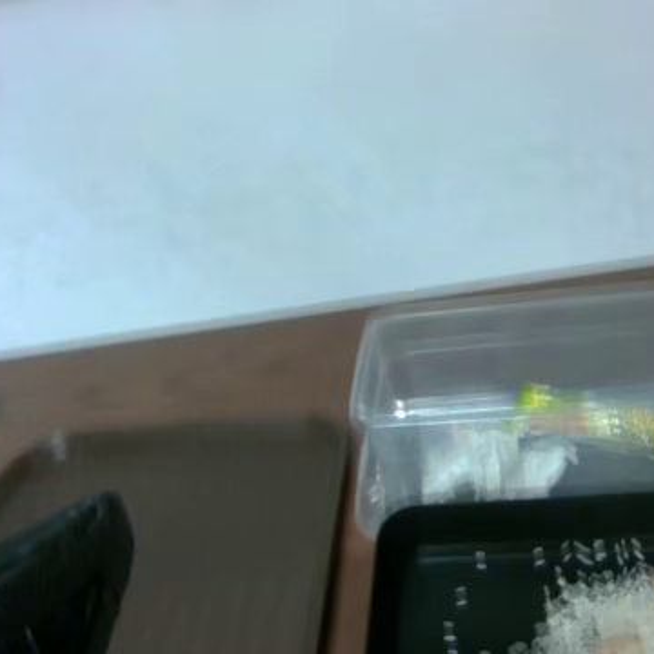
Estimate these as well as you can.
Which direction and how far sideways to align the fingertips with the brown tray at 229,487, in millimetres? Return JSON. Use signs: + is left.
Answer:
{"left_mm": 144}
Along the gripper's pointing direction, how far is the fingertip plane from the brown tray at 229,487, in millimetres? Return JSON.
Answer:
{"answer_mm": 297}
